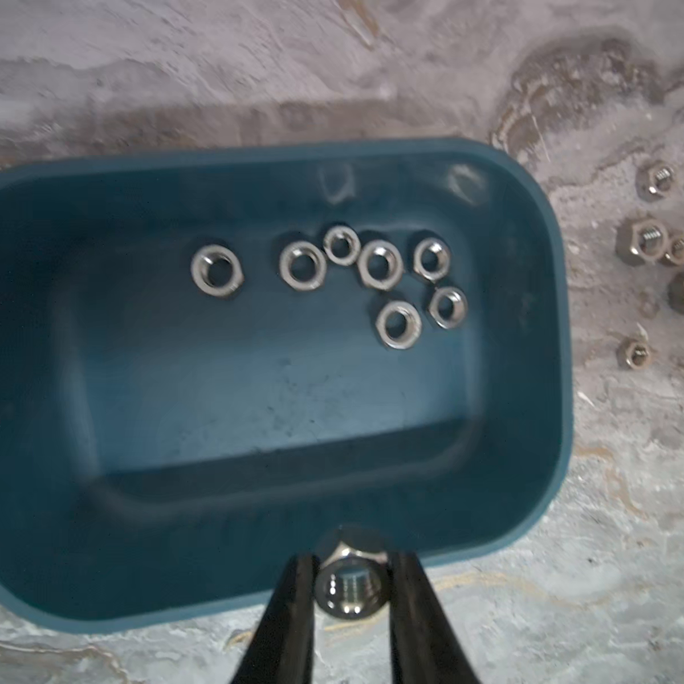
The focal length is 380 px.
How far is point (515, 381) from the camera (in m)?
0.193
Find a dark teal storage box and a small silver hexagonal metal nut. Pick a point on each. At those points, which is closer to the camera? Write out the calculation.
Dark teal storage box: pixel (165, 431), depth ~ 20.3 cm
Small silver hexagonal metal nut: pixel (640, 236), depth ~ 22.6 cm
Comparison: 20.3 < 22.6
Closer to the camera: dark teal storage box
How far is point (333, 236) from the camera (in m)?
0.203
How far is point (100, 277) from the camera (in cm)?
19.3
